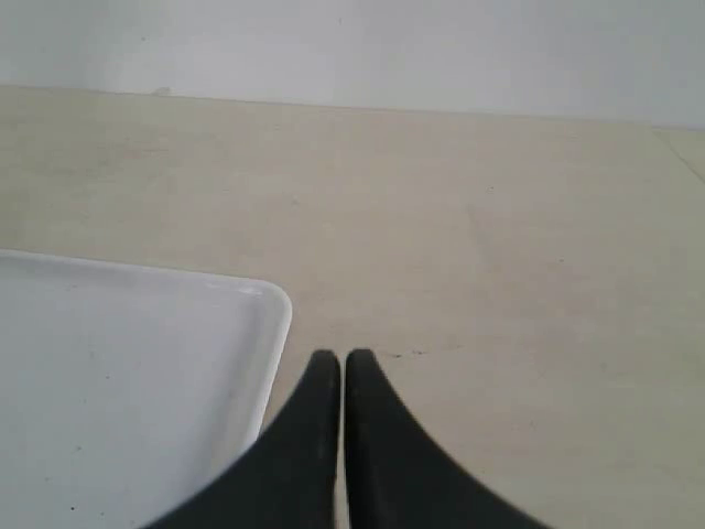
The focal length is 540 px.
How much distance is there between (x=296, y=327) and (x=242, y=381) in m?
0.054

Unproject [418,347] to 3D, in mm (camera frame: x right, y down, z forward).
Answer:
(43, 69, 351)

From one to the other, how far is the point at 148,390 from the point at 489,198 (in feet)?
1.116

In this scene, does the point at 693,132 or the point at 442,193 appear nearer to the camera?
the point at 442,193

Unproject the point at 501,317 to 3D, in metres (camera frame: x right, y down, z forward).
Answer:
(0.104, 0.053, 0.378)

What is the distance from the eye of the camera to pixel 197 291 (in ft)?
1.272

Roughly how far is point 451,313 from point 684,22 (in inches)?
18.23

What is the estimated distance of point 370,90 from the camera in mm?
662

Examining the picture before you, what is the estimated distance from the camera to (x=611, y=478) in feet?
0.927

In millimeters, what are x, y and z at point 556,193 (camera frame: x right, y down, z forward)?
(198, -46, 526)

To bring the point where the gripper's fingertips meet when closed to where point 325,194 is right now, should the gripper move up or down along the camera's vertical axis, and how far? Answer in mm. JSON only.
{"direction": "up", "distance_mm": 76}

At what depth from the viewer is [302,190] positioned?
1.672 ft

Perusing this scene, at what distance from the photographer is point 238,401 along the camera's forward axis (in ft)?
1.022

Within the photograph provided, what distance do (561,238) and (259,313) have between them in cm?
26.2

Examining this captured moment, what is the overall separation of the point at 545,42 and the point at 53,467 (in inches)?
23.76

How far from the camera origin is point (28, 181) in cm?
49.8

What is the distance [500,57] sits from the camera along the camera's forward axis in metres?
0.628

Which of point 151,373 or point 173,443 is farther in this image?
point 151,373

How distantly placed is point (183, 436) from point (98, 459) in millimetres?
42

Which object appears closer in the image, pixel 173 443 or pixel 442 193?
pixel 173 443

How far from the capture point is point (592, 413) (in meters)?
0.316

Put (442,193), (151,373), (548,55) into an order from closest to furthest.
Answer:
1. (151,373)
2. (442,193)
3. (548,55)

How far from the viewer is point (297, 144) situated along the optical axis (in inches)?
23.15

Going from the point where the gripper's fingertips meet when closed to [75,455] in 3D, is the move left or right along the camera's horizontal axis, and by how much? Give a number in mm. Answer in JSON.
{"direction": "left", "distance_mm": 140}

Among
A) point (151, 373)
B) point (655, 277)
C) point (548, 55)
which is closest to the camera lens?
point (151, 373)

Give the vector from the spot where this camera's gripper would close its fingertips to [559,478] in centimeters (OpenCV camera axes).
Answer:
(10.7, 9.0, 16.1)

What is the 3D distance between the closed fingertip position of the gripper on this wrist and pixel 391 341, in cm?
23.9
